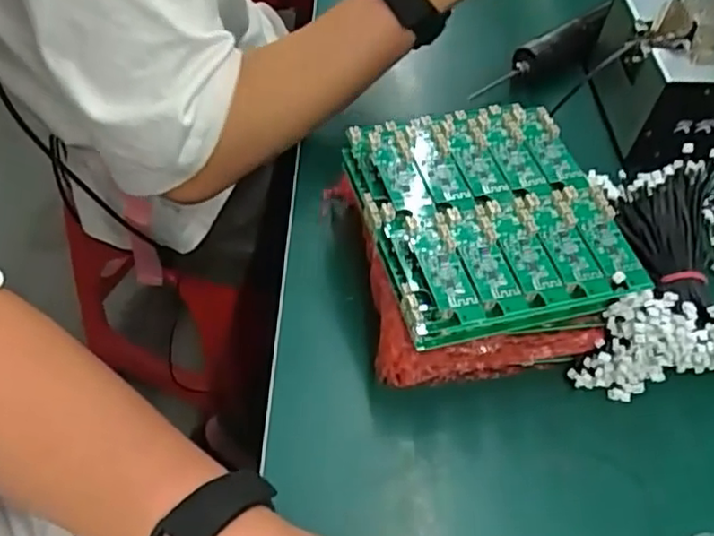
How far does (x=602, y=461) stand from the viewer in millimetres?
390

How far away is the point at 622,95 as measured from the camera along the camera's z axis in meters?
0.524

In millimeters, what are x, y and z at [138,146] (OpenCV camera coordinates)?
(-149, -83, 447)

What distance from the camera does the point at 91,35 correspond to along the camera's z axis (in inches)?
15.79

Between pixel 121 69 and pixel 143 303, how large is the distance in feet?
2.533

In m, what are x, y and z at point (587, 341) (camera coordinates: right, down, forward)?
(0.134, 0.043, 0.392)

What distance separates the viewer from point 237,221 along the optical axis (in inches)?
27.91

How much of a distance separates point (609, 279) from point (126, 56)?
0.312 metres

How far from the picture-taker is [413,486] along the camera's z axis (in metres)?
0.365

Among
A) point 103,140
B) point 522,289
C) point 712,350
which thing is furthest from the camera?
point 103,140

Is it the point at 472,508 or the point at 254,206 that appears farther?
the point at 254,206

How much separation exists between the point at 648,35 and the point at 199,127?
340mm

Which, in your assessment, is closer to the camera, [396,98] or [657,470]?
[657,470]

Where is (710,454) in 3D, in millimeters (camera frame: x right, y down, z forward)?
(204, 108, 390)

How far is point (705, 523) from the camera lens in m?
0.366

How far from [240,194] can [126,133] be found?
0.844ft

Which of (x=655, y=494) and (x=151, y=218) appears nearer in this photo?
(x=655, y=494)

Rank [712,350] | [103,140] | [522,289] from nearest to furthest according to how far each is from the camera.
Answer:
[522,289], [712,350], [103,140]

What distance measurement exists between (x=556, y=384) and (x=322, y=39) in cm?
27.9

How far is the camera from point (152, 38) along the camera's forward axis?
409 mm

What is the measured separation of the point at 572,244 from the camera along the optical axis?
37.5cm

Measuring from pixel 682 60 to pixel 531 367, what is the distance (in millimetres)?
250

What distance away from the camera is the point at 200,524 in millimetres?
278
